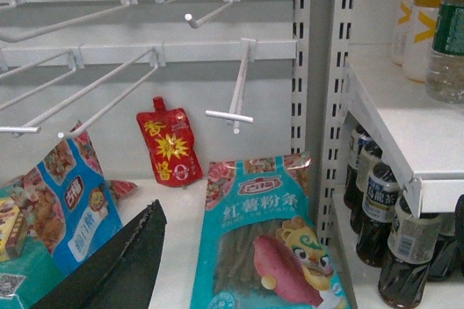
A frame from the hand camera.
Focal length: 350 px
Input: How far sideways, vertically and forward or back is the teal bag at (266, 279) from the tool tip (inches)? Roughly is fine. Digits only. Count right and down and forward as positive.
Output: [-1, 12, 9]
